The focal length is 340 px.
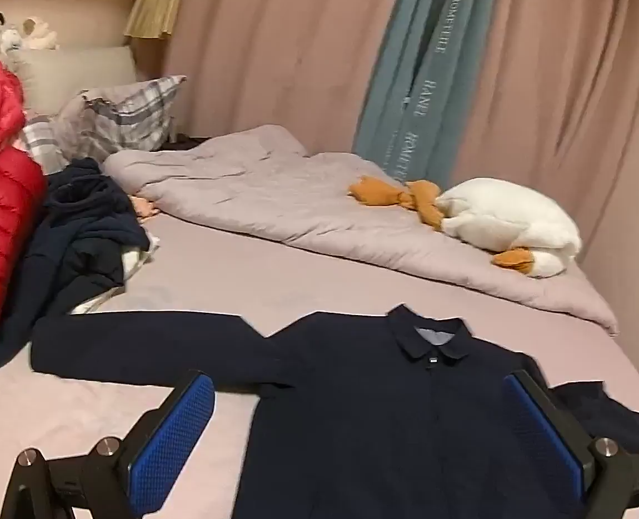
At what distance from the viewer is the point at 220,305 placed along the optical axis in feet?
2.020

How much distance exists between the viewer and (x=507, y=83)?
1168 millimetres

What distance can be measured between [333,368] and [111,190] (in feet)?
1.772

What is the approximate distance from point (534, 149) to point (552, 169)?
130 millimetres

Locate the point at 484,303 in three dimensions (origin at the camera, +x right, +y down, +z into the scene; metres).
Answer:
(0.418, 0.109, 0.791)

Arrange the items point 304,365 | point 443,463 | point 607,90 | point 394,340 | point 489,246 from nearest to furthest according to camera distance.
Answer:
point 443,463 → point 304,365 → point 394,340 → point 489,246 → point 607,90

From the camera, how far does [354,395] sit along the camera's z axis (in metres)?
0.461

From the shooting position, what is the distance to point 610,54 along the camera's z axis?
0.924m

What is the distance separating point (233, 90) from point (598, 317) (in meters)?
1.683

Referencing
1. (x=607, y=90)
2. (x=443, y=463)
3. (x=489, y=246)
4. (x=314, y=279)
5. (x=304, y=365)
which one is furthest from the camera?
(x=607, y=90)

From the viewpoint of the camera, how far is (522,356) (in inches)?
22.72

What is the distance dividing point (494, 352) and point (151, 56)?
5.999 feet

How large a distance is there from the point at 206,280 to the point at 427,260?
0.533 meters

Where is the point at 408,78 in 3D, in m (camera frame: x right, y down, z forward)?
(0.353, -0.776, 1.269)

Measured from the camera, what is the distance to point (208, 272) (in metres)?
0.701

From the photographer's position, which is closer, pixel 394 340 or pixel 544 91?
pixel 394 340

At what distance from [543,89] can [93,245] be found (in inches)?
65.91

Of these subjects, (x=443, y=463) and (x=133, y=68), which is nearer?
(x=443, y=463)

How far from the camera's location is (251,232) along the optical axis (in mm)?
860

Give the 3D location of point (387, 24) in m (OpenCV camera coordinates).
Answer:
(0.248, -0.988, 1.164)

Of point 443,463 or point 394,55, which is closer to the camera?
point 443,463

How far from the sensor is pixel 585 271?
53.66 inches

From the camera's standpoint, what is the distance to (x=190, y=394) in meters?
0.097
